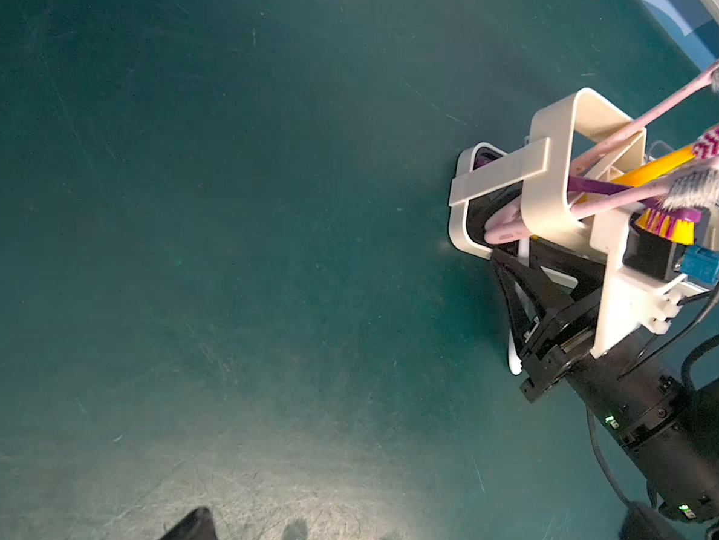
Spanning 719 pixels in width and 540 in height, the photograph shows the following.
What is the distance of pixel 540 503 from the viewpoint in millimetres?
340

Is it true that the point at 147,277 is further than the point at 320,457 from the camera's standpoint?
No

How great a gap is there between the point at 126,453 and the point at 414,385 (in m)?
0.175

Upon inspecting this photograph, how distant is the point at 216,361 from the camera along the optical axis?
248mm

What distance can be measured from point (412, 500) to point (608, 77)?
427 mm

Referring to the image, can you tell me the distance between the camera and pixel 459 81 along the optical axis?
323 millimetres

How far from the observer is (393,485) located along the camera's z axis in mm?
286

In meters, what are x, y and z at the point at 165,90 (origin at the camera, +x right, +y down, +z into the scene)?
(-0.104, -0.092, 0.244)

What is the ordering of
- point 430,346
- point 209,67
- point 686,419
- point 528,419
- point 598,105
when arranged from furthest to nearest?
point 528,419
point 430,346
point 209,67
point 598,105
point 686,419

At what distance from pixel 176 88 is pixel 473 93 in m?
0.215

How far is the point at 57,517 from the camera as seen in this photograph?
0.218 meters

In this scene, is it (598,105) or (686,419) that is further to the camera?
(598,105)

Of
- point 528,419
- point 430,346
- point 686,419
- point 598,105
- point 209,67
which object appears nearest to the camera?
point 686,419

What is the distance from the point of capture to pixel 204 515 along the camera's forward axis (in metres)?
0.096

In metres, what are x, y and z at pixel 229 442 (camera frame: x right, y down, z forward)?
(-0.073, 0.094, 0.248)

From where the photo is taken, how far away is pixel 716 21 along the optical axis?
39.8 cm

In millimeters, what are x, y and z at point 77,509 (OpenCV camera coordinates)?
(-138, 112, 221)

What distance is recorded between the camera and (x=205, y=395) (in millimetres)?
245

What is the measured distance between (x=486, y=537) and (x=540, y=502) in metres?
0.064

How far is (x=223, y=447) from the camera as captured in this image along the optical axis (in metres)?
0.247

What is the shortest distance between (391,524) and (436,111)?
28.8cm

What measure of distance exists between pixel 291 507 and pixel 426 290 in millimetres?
161

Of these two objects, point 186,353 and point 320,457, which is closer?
point 186,353
